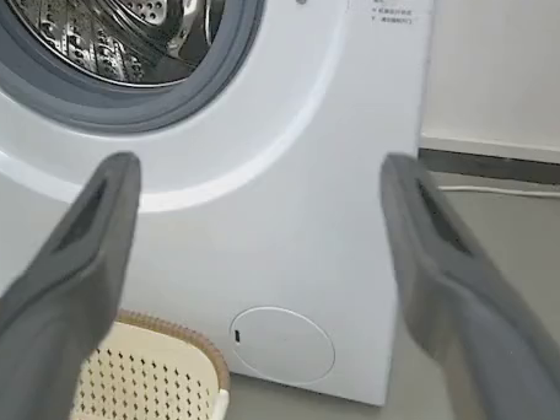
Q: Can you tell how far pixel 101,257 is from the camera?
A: About 8.7 cm
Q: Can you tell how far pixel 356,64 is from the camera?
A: About 45.6 cm
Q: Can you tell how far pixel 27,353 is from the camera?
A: About 7.3 cm
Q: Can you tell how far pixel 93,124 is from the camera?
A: About 57.9 cm
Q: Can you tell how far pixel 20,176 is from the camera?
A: About 62.1 cm
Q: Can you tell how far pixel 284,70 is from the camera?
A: About 49.4 cm
